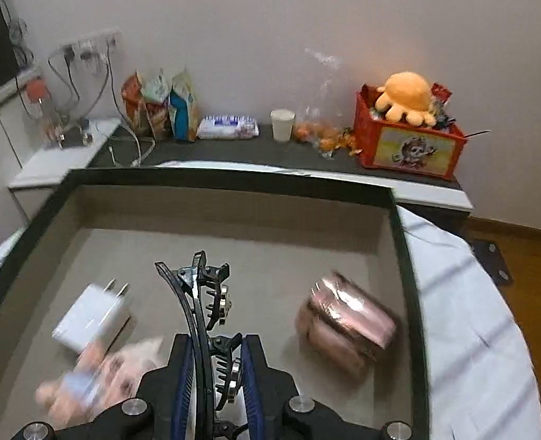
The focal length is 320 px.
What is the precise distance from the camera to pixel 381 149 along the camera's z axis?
2.988ft

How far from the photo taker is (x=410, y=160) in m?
0.921

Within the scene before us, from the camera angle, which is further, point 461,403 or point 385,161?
point 385,161

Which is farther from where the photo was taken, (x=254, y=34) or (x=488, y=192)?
(x=488, y=192)

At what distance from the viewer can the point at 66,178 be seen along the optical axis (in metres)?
0.248

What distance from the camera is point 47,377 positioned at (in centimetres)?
16.7

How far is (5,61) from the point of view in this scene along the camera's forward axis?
751mm

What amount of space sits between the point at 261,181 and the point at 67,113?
117.1 cm

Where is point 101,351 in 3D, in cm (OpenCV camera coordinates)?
(-9.1, 7.1, 14.9)

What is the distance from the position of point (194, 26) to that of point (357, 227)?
36.39 inches

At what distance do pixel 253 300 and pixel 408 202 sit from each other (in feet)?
2.510

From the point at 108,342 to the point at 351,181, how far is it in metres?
0.214

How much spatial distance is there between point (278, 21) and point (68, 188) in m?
0.878

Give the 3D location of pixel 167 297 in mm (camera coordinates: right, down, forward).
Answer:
(-76, 57, 226)

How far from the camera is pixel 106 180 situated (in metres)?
0.262

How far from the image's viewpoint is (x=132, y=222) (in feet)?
0.913

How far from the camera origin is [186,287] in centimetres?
13.0

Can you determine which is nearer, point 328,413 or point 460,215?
point 328,413

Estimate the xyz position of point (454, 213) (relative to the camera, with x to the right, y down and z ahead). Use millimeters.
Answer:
(571, -39, 888)

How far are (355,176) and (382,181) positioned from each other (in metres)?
0.084

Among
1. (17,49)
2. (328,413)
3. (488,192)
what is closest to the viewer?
(328,413)

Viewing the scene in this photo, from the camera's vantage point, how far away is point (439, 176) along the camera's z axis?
3.112 ft

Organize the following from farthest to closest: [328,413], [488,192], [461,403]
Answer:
[488,192]
[461,403]
[328,413]
